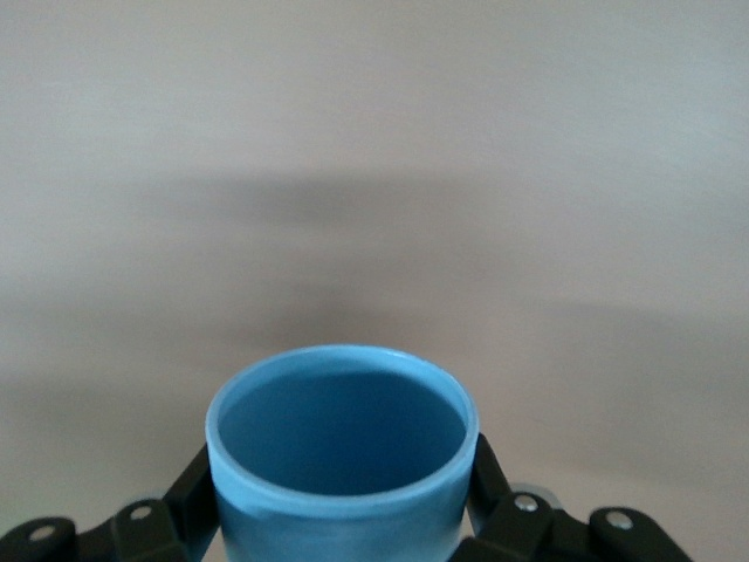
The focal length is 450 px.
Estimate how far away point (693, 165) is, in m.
0.248
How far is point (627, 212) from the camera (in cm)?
26.2
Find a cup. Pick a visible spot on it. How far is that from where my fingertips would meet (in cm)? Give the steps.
Where the fingertips would meet: at (347, 447), depth ≈ 16.4 cm
Cup: at (342, 445), depth ≈ 16.7 cm
Forward = object depth - fingertip depth = 16.7 - 16.4 = 0.3 cm
Right of the fingertips ≈ -0.2 cm
Down from the fingertips ≈ 0.0 cm
Straight-line distance = √(forward² + right² + down²) = √(0.3² + (-0.2)² + 0.0²) = 0.4 cm
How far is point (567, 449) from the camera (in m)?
0.309
